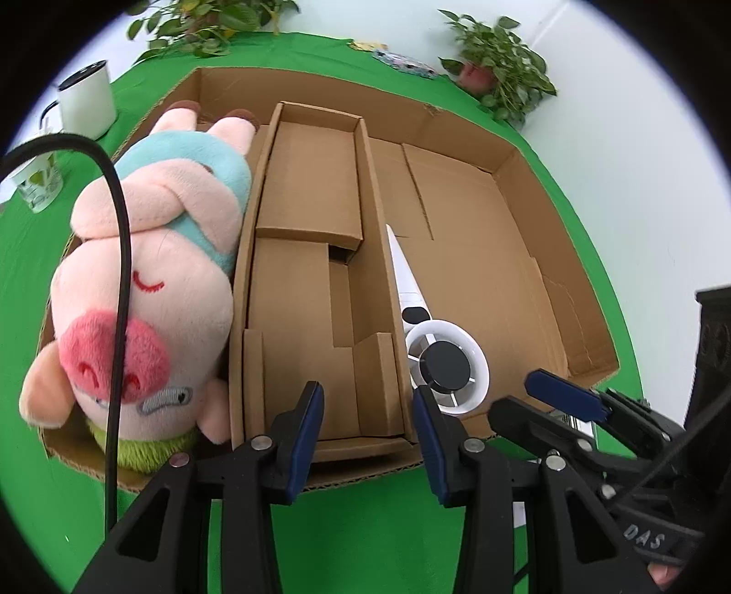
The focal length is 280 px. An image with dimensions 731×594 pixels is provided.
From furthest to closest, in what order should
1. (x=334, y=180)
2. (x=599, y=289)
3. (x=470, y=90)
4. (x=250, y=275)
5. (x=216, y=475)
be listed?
(x=470, y=90), (x=599, y=289), (x=334, y=180), (x=250, y=275), (x=216, y=475)

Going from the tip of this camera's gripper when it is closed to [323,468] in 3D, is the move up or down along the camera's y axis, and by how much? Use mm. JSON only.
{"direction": "down", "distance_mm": 34}

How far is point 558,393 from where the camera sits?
13.9cm

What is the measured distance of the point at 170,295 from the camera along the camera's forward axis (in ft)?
0.258

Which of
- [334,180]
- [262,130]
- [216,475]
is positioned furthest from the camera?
[262,130]

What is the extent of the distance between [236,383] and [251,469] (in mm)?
47

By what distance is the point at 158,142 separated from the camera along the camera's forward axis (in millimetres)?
94

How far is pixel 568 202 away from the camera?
603 mm

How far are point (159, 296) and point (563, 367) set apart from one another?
0.370 m

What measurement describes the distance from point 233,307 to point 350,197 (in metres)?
0.123

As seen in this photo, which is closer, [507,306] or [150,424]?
[150,424]

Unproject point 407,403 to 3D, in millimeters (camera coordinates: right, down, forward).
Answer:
(19, 41, 127)

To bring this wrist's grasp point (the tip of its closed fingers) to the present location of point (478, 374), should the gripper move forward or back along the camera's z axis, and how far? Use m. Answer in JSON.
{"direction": "forward", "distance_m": 0.025}

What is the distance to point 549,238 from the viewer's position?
0.303 m

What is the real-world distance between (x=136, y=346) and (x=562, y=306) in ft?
1.271

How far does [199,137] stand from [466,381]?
207mm

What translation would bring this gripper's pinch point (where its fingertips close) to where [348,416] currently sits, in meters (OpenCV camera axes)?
(-0.010, 0.019, 0.012)

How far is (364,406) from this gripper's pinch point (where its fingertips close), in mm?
16

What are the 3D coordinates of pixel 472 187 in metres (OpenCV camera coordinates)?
(0.146, -0.181, 0.344)

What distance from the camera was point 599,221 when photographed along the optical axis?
1.753 ft

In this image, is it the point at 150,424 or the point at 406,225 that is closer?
the point at 150,424

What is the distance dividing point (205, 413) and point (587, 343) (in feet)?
1.191

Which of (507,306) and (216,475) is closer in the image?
(216,475)

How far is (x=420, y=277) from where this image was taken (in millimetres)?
244

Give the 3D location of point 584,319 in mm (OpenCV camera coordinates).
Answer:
(257, 3, 260)

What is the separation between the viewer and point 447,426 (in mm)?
88

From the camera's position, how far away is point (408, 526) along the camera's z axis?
0.526ft
